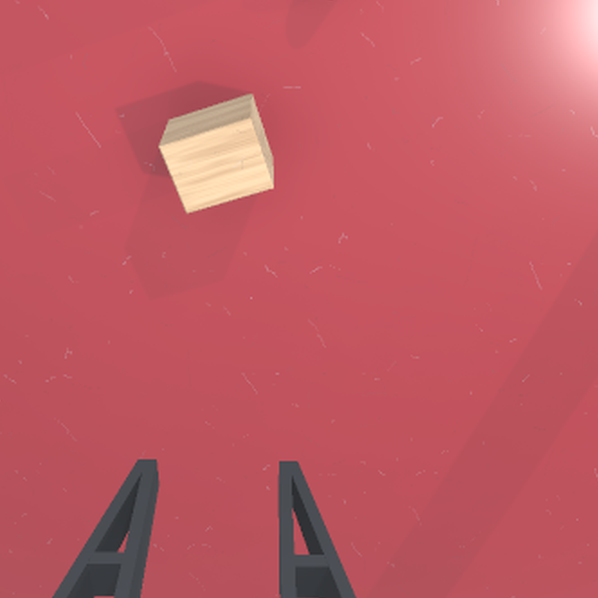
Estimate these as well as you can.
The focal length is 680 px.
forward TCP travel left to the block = 6.1in
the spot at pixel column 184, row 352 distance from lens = 14.9in
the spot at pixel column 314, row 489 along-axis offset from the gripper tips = 7.6in
